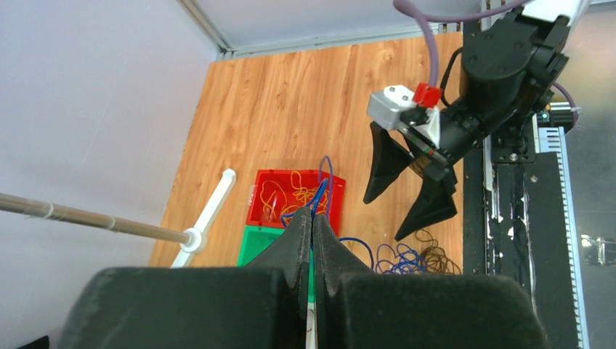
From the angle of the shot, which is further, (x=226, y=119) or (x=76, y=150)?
(x=226, y=119)

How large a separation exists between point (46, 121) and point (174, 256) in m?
0.379

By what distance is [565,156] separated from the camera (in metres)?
0.549

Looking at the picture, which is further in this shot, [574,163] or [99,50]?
[99,50]

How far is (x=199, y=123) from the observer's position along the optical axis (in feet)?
2.901

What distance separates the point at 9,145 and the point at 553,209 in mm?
918

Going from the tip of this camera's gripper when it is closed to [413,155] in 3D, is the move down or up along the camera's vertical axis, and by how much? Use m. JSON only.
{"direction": "up", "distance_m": 0.044}

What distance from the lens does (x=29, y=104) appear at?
1.756 ft

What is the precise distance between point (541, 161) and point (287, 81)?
0.595 metres

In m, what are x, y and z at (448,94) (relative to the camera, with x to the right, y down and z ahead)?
(0.290, -0.178, 0.670)

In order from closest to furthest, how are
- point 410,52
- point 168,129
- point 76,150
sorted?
point 76,150 < point 410,52 < point 168,129

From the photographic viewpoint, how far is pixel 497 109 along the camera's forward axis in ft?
1.079

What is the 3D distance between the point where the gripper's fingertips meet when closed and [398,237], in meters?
0.265

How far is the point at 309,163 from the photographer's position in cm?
72.0

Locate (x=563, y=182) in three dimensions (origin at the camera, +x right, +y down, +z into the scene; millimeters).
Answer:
(432, 9, 536)

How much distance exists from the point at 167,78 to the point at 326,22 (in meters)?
0.448

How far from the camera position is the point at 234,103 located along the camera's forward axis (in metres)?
0.866

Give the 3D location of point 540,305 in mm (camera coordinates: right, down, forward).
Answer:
(356, 201, 487)

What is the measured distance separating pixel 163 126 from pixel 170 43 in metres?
0.218

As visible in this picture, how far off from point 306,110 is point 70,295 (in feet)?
2.056

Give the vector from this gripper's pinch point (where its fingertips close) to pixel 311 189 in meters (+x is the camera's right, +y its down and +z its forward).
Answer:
(-0.003, 0.006, 0.520)

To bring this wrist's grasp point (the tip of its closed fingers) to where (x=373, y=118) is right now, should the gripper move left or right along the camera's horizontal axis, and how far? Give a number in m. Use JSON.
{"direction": "right", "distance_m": 0.061}

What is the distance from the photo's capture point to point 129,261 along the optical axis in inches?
28.55

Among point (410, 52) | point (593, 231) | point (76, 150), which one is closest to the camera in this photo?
point (593, 231)

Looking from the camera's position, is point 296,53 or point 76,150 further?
point 296,53

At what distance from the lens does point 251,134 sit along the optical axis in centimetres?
80.6

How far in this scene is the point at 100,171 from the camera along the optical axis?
0.653m
